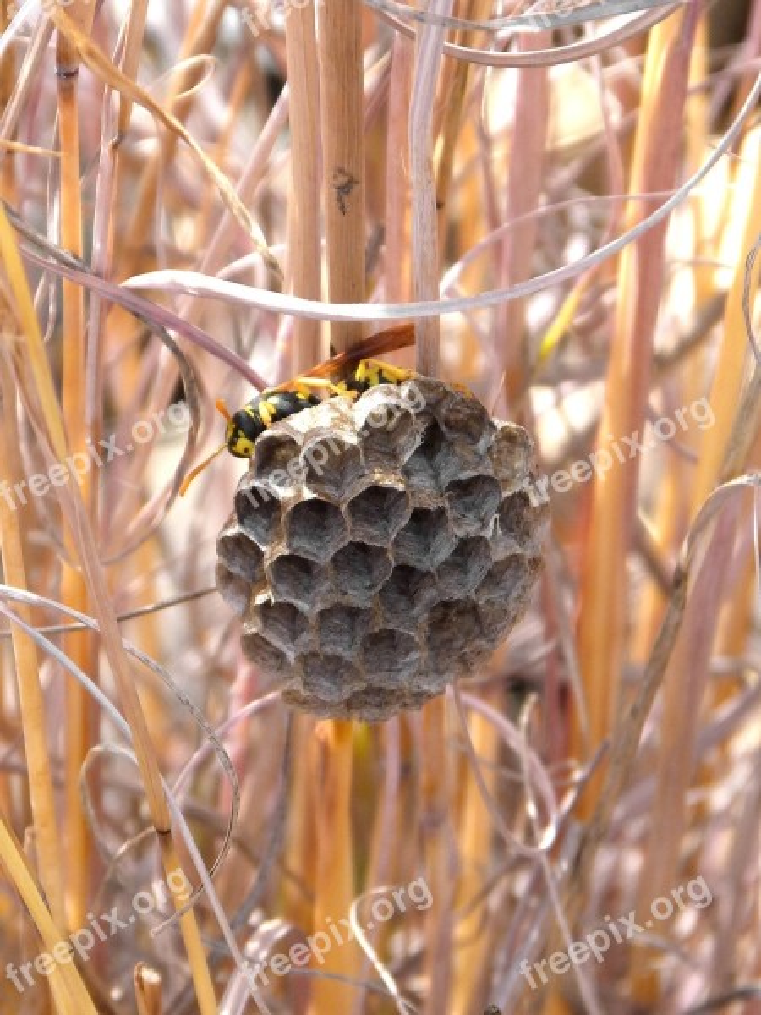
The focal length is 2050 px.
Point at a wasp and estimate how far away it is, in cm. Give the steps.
Location: (305, 389)
Opposite edges: (180, 488), (413, 335)
Size in pixels = sqrt((413 - 180)^2 + (488 - 335)^2) = 279 px
Actual size ≈ 2.6 cm
Depth = focal length * actual size / size in pixels = 2050 * 2.6 / 279 = 19.1 cm
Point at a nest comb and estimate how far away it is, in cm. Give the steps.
Location: (383, 547)
Opposite edges: (281, 685), (481, 405)
Size in pixels = sqrt((481 - 281)^2 + (685 - 405)^2) = 344 px
Actual size ≈ 3.1 cm
Depth = focal length * actual size / size in pixels = 2050 * 3.1 / 344 = 18.5 cm
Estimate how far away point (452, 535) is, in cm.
18.1
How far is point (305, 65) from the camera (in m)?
0.186
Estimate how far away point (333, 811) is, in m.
0.227
